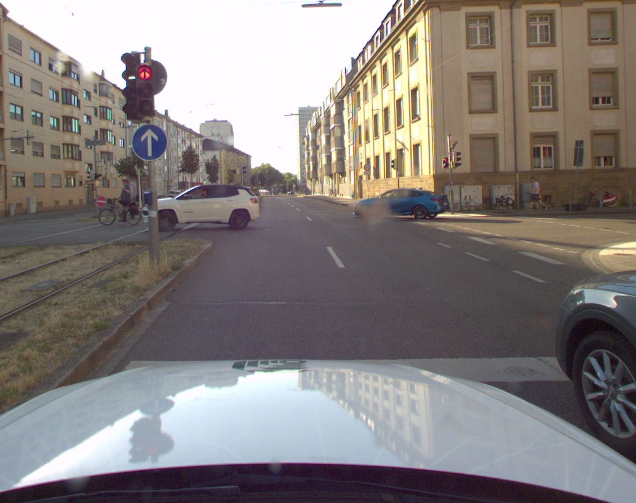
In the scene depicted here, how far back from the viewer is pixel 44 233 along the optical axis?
16455mm

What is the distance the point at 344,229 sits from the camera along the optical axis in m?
16.2

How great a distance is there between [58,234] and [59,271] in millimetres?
8182

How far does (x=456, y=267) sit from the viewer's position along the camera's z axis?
29.3ft

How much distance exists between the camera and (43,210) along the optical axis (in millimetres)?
38527

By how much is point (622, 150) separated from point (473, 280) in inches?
946

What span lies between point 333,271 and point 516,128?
21.3 metres

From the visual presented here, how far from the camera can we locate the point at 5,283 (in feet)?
23.0

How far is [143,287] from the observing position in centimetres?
646

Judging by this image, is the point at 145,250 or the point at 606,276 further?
the point at 145,250

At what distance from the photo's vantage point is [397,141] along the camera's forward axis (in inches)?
1252

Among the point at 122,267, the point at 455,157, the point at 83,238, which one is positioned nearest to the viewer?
the point at 122,267

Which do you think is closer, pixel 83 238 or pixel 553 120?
pixel 83 238

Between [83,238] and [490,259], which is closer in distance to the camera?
[490,259]

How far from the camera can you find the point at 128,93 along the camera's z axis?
673 centimetres

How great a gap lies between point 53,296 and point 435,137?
22.9 meters

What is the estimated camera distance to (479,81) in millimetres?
25366

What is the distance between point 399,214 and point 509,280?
1380cm

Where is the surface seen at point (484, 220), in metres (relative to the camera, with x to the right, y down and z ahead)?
(6.55, -1.32, 19.15)

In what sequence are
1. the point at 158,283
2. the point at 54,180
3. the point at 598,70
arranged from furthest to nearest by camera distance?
the point at 54,180 → the point at 598,70 → the point at 158,283

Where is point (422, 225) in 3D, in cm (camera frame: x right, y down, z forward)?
(383, -106, 1774)

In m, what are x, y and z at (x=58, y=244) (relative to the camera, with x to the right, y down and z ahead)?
(-7.47, -0.18, 12.33)

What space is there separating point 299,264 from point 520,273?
3.88 meters
